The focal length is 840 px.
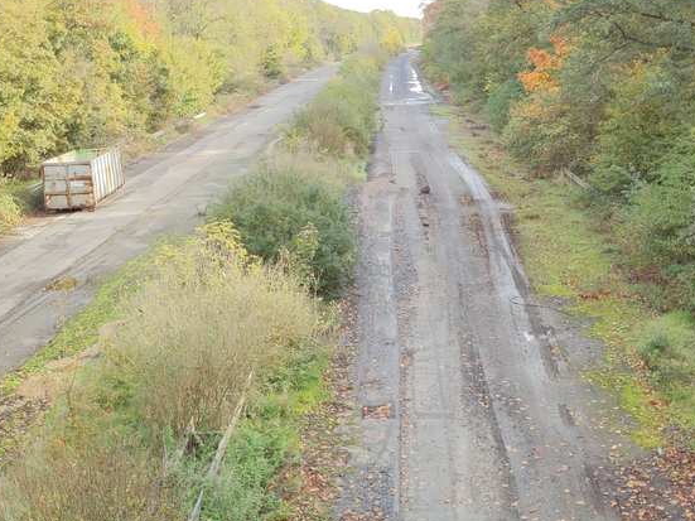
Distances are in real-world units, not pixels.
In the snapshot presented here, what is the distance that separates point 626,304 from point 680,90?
6.37m

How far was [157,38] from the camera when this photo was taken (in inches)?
1831

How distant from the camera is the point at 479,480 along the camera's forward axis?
1098 centimetres

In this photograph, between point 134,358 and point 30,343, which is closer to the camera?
point 134,358

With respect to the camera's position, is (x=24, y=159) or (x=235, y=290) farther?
(x=24, y=159)

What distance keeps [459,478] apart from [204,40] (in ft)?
170

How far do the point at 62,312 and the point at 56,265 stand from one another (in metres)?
4.08

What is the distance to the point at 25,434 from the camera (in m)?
12.5

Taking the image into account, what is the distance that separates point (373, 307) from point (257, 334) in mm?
5523

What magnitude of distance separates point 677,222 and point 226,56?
49.0m

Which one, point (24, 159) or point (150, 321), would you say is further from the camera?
point (24, 159)

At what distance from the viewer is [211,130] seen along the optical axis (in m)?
48.5

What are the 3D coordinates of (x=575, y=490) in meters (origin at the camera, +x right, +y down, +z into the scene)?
(2.91, 2.93, 10.68)

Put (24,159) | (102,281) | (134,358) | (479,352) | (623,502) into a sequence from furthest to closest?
(24,159)
(102,281)
(479,352)
(134,358)
(623,502)

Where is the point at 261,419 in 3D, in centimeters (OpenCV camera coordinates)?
(-126, 233, 1231)

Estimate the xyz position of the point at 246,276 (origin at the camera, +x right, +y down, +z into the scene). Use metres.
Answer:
(-1.75, 0.28, 14.52)

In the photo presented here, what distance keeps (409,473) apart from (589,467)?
243 centimetres

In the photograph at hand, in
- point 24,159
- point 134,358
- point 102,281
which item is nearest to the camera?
point 134,358

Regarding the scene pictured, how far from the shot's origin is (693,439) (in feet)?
38.5

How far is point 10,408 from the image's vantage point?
13.9 meters

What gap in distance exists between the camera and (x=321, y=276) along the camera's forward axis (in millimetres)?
18311

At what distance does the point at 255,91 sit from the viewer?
70894 mm

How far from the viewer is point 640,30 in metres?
22.1
